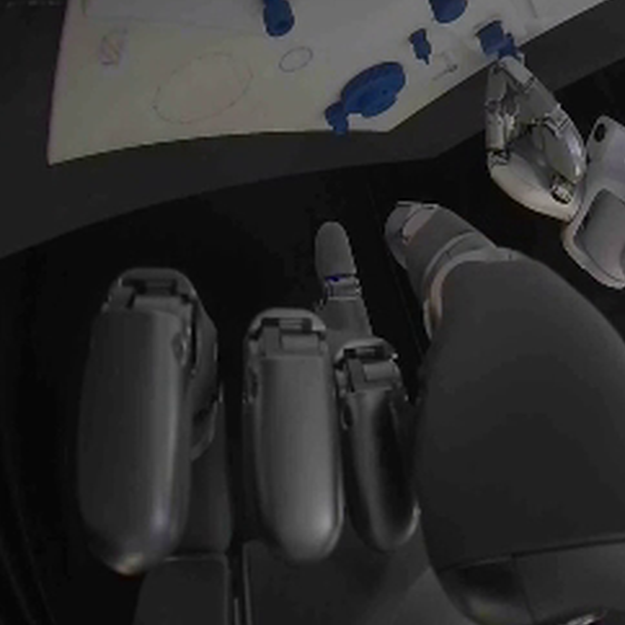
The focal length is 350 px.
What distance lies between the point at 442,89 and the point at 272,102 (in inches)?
8.91

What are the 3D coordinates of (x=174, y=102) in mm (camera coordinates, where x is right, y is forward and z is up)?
(-92, 199, 101)

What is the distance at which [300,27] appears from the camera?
0.163 meters

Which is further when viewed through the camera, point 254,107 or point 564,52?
point 564,52

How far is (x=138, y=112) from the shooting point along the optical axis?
189 millimetres

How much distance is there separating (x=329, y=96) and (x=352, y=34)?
0.253 feet

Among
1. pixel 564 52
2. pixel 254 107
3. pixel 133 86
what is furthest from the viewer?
pixel 564 52

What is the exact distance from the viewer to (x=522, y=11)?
213mm

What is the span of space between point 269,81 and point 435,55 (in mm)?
159

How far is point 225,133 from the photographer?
0.269 metres

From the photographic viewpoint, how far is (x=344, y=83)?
0.882 feet

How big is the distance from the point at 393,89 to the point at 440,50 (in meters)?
0.054

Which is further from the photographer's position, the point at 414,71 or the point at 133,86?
the point at 414,71

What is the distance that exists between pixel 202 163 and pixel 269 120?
0.074 m

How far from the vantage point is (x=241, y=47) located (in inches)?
7.03

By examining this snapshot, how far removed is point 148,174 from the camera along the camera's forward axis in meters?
0.276

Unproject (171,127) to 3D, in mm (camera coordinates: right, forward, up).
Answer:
(-102, 224, 98)

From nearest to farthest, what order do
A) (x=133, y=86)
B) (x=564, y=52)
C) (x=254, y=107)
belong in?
(x=133, y=86) < (x=254, y=107) < (x=564, y=52)

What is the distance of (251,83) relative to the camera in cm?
21.8

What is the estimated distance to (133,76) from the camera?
0.159 m

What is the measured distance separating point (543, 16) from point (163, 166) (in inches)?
14.10

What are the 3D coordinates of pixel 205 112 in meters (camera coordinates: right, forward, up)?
(-0.080, 0.226, 0.107)
